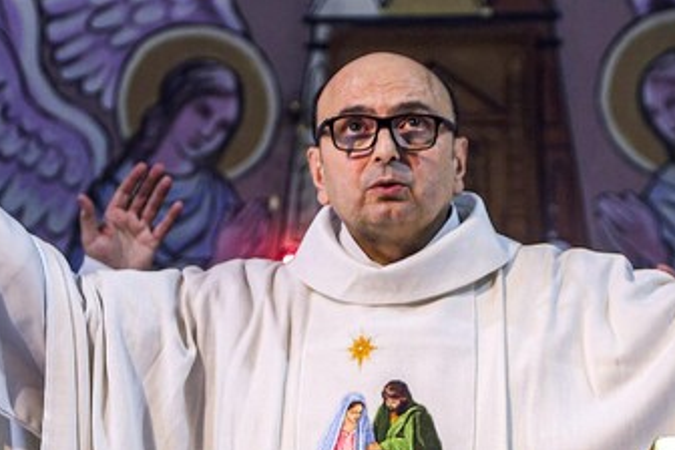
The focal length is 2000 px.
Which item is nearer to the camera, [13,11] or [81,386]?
[81,386]

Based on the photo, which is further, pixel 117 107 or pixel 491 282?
pixel 117 107

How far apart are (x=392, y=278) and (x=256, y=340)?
0.37m

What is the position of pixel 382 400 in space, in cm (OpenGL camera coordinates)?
(11, -42, -478)

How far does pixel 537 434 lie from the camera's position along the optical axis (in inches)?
186

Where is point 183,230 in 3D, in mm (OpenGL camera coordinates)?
(-492, -16, -6423)

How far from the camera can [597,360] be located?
15.8 feet

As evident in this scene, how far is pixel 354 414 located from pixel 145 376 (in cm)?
51

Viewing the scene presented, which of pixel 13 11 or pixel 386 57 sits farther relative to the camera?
pixel 13 11

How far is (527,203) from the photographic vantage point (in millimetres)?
6355

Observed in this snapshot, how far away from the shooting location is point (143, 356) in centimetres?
484

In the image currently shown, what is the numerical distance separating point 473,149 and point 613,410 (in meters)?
1.80

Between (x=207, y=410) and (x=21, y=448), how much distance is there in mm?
455

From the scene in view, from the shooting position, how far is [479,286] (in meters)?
4.98

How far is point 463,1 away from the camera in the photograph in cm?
647

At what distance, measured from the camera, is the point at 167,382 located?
481cm

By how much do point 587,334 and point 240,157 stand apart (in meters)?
1.91

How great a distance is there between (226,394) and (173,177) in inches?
68.6

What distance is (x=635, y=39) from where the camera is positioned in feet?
21.1

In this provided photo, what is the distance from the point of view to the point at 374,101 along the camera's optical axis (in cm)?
485

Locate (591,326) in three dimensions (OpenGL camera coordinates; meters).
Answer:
(0.62, -0.25, -4.86)
